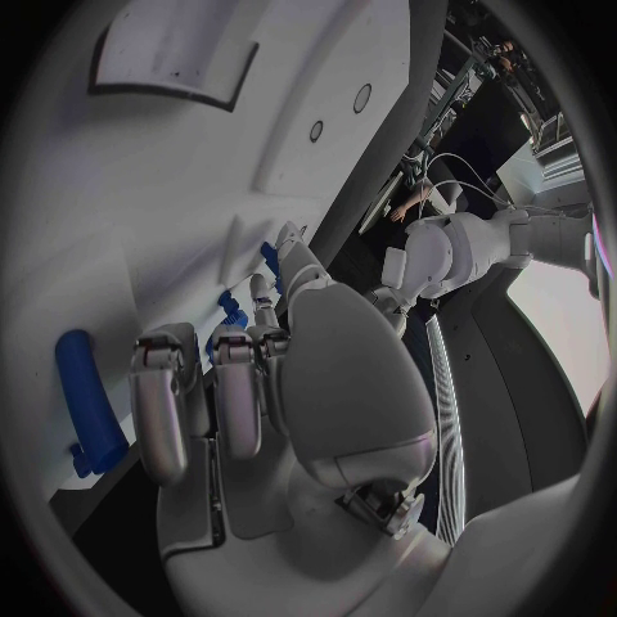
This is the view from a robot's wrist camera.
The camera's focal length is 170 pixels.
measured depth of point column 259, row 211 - 4.2 inches
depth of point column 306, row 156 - 3.8 inches
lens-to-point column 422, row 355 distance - 73.2 inches
